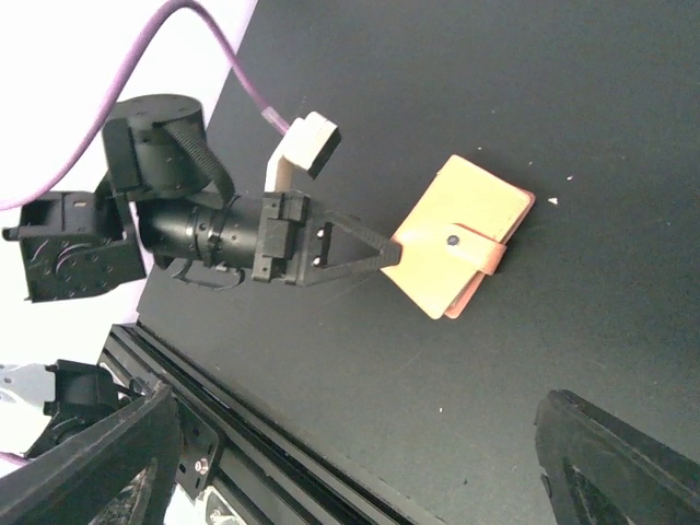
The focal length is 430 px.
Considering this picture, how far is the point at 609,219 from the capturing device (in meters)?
0.260

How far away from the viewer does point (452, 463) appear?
11.01 inches

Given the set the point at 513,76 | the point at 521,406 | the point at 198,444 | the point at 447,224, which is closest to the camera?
the point at 521,406

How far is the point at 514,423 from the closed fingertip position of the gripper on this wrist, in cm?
20.5

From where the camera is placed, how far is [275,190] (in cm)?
31.8

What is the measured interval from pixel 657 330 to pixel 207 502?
410 mm

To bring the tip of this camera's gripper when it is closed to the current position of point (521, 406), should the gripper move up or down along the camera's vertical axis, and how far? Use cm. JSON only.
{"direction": "down", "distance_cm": 5.4}

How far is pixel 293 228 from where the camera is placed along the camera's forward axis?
30.6 centimetres

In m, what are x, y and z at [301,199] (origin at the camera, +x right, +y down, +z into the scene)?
(-0.031, -0.045, 0.302)

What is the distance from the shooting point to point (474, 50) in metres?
0.374

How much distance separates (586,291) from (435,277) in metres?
0.096

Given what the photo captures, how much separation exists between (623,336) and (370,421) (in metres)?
0.185

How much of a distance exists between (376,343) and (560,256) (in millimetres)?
153

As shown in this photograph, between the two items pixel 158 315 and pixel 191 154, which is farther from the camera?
pixel 158 315

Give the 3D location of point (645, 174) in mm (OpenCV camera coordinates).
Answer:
(180, -54, 254)

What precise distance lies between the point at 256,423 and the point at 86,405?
0.161m

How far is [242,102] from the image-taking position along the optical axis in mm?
657

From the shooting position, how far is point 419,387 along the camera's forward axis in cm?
31.2

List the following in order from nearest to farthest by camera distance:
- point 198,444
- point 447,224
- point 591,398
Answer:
1. point 591,398
2. point 447,224
3. point 198,444

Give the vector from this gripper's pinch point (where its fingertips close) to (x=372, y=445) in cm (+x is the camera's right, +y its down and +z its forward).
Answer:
(1.8, 10.4, 22.8)

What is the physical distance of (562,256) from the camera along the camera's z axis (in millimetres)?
272

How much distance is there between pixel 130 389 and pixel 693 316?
1.809 feet

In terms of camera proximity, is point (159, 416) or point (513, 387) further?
point (513, 387)

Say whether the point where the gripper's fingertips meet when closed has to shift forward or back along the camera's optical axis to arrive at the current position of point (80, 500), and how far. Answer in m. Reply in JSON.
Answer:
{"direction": "back", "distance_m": 0.034}

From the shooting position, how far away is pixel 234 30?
0.786 meters

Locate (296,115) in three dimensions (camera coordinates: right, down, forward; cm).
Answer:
(-6.1, -18.7, 53.9)

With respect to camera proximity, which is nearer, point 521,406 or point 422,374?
point 521,406
